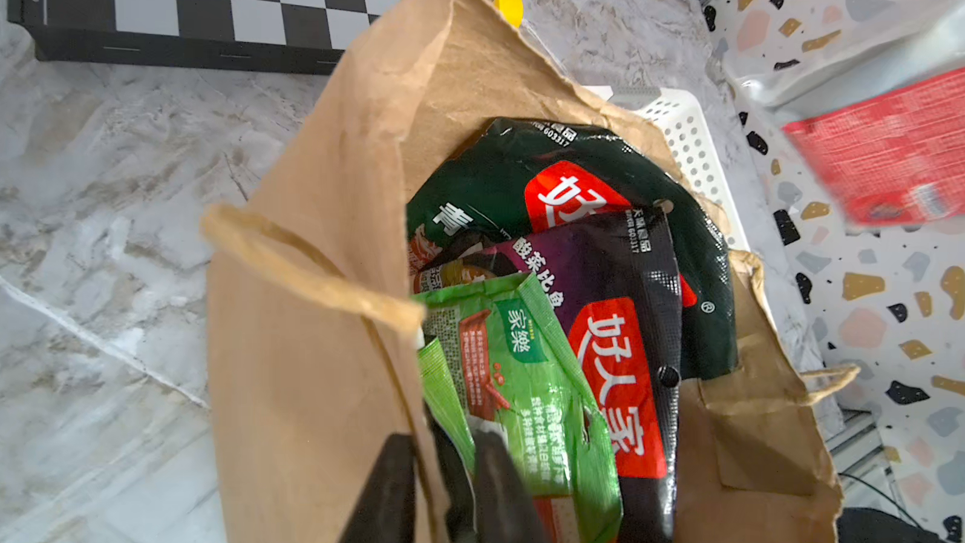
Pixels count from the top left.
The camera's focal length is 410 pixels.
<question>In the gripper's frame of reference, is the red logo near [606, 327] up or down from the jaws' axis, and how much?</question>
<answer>down 0.047 metres</answer>
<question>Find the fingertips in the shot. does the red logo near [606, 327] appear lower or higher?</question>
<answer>higher</answer>
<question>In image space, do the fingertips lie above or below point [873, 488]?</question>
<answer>above</answer>
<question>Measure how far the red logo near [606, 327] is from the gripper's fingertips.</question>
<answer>0.132 metres</answer>
